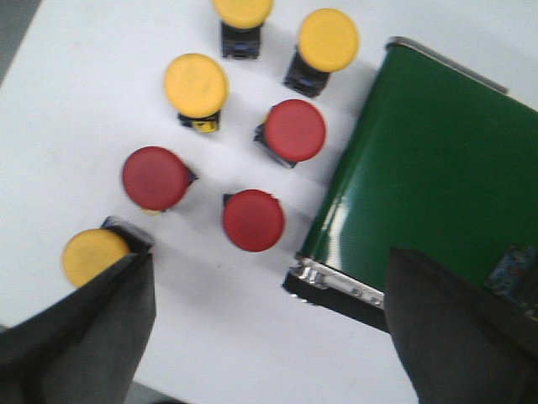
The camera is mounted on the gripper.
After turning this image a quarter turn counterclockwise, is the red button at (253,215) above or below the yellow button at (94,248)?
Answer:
above
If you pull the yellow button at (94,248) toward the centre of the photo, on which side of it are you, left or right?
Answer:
right
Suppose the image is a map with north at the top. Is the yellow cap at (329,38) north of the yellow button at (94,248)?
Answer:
yes
